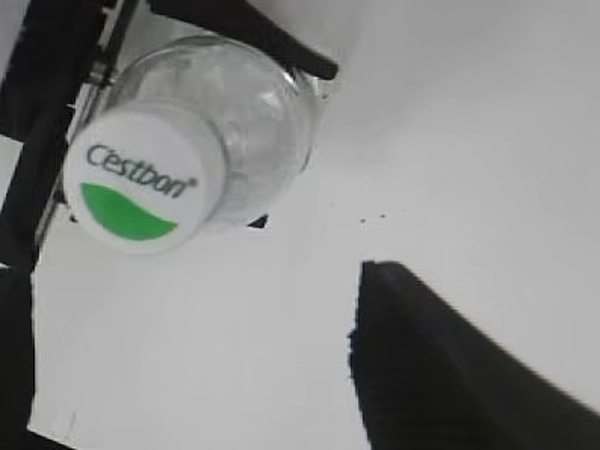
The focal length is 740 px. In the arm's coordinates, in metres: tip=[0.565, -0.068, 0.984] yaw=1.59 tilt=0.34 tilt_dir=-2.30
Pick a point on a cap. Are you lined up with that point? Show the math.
Cap: at (142, 177)
Spot straight below the gripper: (275, 186)
Gap right in the picture ≈ -0.018 m
Gap up in the picture ≈ 0.016 m
Picture right, in the arm's axes = (cos(yaw), sin(yaw)) = (cos(1.59), sin(1.59)) = (-0.019, 1.000)
Picture up, in the arm's axes = (-sin(yaw), cos(yaw)) = (-1.000, -0.019)
Move = gap right · picture right + gap up · picture up = -0.018 · (-0.019, 1.000) + 0.016 · (-1.000, -0.019) = (-0.016, -0.018) m
New position = tip + move = (0.565, -0.068) + (-0.016, -0.018) = (0.549, -0.086) m
Length of the move = √((-0.016)² + (-0.018)²) = 0.024 m
Lined up (within 0.02 m)? 0.024 ≥ 0.02, so no
